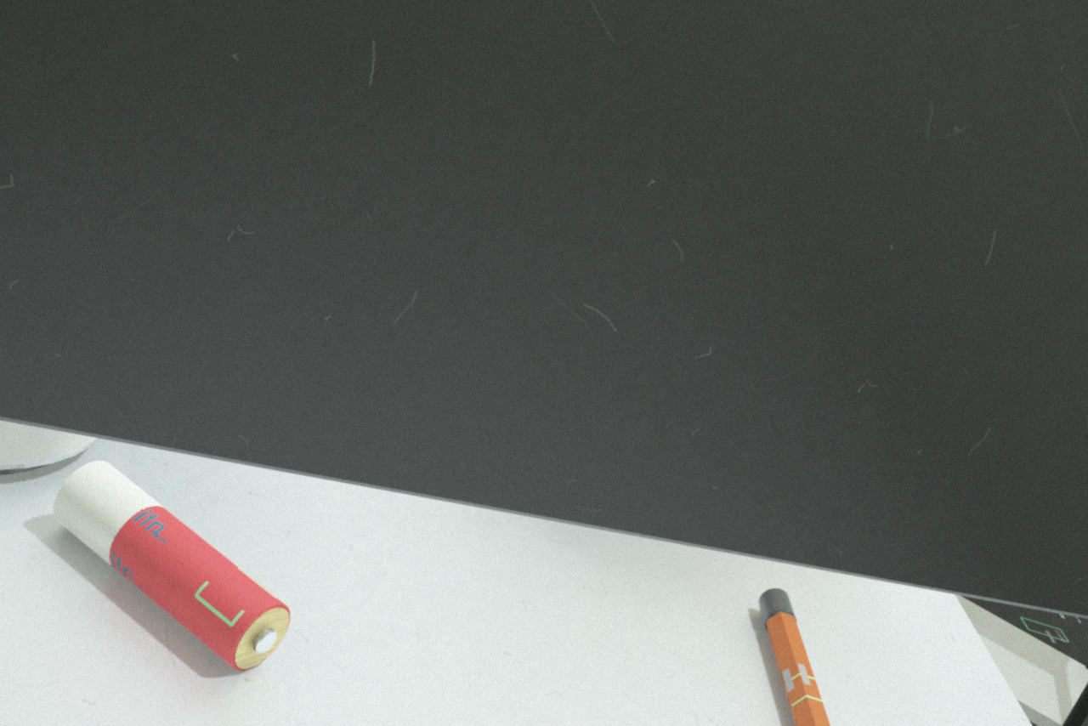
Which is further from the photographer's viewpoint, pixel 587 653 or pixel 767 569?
pixel 767 569

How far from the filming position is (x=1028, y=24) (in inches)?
7.90

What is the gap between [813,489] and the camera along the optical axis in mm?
224

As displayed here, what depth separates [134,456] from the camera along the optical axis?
35.5 cm

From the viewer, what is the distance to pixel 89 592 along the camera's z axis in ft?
1.00

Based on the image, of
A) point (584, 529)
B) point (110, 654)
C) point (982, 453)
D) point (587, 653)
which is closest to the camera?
point (982, 453)

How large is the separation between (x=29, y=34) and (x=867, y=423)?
116 mm

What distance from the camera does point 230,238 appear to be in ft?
0.60

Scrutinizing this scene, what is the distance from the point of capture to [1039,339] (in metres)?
0.22

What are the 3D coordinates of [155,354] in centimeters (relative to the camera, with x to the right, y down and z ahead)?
(-4.3, -0.1, 18.6)

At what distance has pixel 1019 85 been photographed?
8.04 inches

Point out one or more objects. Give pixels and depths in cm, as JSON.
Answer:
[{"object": "battery", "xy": [172, 565], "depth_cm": 30.2}]

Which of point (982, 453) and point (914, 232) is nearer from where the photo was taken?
point (914, 232)

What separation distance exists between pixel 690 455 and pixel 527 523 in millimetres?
185

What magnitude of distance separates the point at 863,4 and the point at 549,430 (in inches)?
2.47

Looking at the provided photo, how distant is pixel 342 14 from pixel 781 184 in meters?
0.06

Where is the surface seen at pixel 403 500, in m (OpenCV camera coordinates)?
(-0.032, 0.031, 0.384)

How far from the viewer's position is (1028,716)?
1987mm
